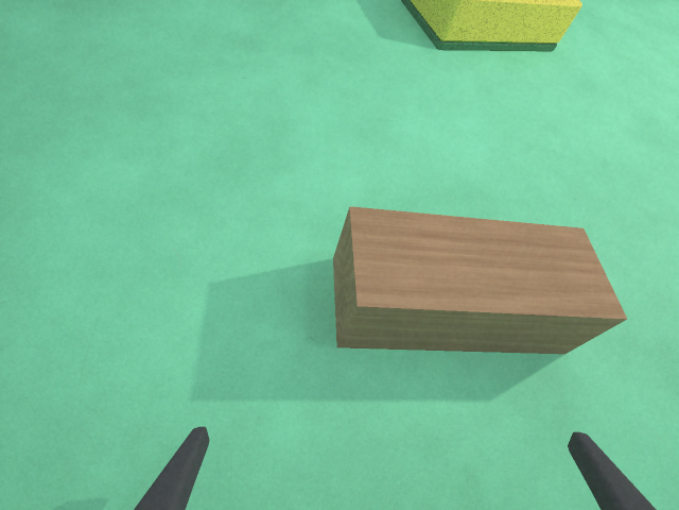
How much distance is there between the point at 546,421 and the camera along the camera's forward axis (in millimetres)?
154

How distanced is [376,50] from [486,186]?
133mm

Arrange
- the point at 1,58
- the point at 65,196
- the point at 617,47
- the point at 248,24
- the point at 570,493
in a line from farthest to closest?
the point at 617,47 → the point at 248,24 → the point at 1,58 → the point at 65,196 → the point at 570,493

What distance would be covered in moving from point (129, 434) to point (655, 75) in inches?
17.89

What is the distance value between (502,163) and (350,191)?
10.0cm

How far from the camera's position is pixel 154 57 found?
0.232m

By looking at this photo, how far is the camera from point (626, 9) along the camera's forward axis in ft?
1.409

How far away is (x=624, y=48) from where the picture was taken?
36.9cm

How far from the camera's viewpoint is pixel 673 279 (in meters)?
0.210

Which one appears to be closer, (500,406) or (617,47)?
(500,406)

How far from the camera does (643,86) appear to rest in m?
0.332

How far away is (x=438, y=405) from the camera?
0.489ft

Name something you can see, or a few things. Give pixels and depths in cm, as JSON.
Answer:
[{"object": "sponge", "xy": [494, 23], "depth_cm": 29.6}, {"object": "block", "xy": [467, 285], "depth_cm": 13.9}]

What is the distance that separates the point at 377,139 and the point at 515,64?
16.3 centimetres

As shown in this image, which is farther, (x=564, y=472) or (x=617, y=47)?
(x=617, y=47)

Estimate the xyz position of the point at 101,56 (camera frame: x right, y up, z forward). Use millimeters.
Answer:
(-132, 109, 223)

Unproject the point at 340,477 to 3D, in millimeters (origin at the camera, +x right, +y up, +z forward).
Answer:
(0, -71, 130)

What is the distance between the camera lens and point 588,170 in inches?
9.87
